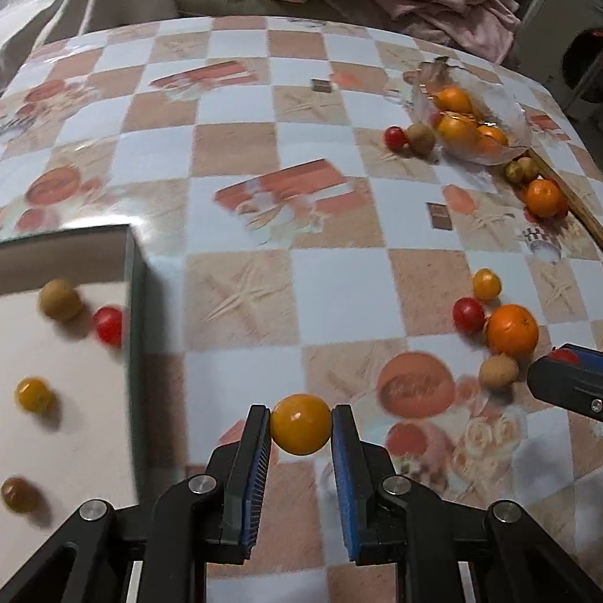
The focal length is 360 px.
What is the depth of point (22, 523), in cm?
13.7
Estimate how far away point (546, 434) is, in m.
0.207
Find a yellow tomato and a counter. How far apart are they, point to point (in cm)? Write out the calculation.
Yellow tomato: at (301, 424), depth ≈ 11.2 cm
Counter: at (240, 169), depth ≈ 24.3 cm
Offset in the image plane ≈ 15.0 cm
Depth offset = 24.3 - 11.2 = 13.1 cm
Straight-line distance = √(offset in the image plane² + depth offset²) = √(15.0² + 13.1²) = 19.9 cm
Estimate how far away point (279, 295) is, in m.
0.214
